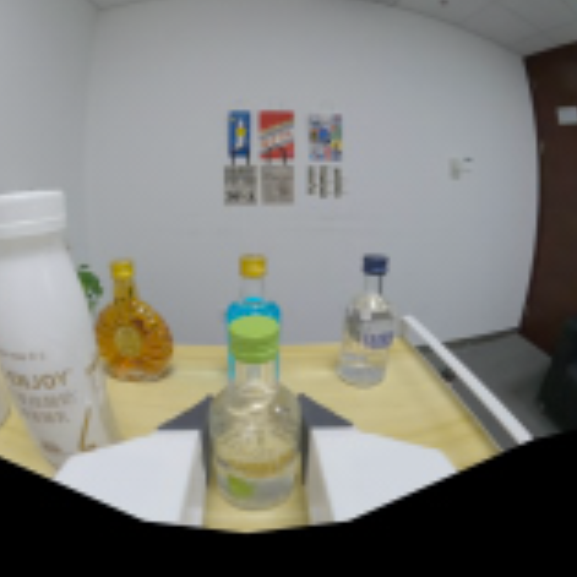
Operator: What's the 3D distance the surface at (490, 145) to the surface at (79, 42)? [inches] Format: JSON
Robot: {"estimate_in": 116.7}
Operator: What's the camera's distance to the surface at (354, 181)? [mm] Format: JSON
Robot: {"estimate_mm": 1878}
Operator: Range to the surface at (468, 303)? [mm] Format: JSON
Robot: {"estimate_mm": 2280}
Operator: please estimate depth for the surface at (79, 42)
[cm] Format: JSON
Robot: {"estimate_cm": 118.8}
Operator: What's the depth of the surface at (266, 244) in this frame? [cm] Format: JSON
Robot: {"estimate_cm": 193.8}
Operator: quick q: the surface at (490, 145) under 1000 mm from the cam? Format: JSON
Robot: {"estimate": false}
